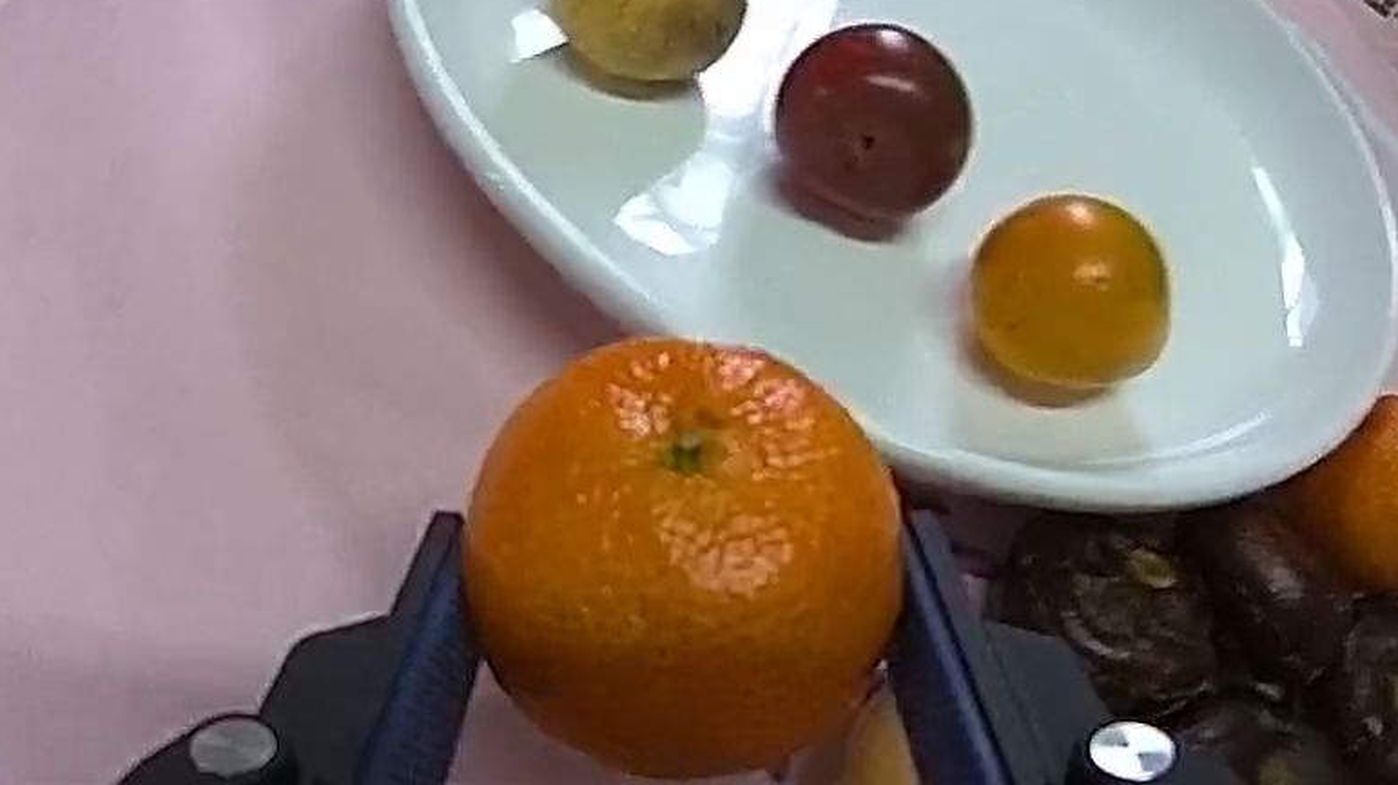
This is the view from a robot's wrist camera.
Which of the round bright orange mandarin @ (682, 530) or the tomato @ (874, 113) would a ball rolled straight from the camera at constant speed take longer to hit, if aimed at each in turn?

the tomato

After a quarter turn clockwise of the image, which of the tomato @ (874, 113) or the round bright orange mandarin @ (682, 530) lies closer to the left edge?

the round bright orange mandarin

